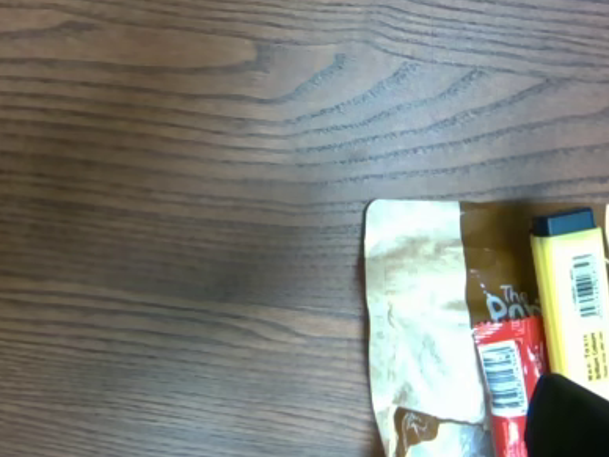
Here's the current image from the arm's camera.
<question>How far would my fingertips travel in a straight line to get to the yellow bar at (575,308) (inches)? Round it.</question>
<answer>About 7 in</answer>
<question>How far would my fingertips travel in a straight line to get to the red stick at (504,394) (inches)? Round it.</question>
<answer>About 7 in</answer>
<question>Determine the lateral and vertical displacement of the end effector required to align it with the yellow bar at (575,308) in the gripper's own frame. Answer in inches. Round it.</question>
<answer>Right: 5 in, then down: 2 in</answer>
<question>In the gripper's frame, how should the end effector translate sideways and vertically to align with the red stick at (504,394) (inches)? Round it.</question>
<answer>Right: 4 in, then down: 4 in</answer>
